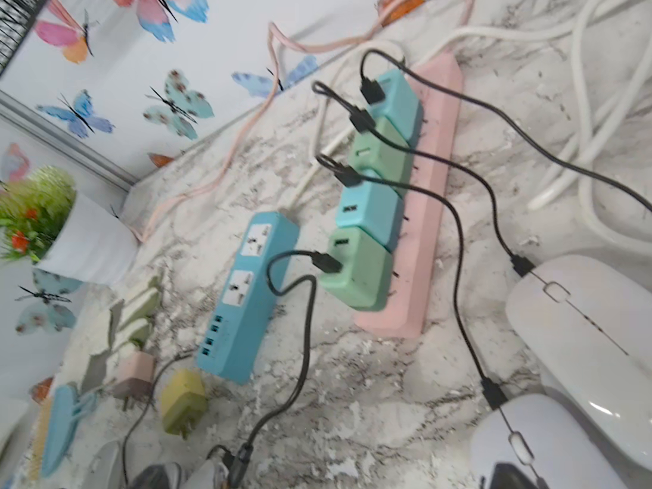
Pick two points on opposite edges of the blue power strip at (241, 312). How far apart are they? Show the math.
True size ~ 15.5 cm
Opposite edges: (219, 377), (276, 212)
Apparent size = sqrt((276 - 219)**2 + (377 - 212)**2) = 175 px
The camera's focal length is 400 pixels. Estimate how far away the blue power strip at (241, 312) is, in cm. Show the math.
Distance from the camera = focal length * true size / apparent size = 400 * 15.5 / 175 = 35.4 cm
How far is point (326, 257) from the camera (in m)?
0.24
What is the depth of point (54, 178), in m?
0.60
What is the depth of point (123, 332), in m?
0.56
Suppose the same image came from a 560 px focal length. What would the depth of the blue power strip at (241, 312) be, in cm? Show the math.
Distance from the camera = focal length * true size / apparent size = 560 * 15.5 / 175 = 49.6 cm
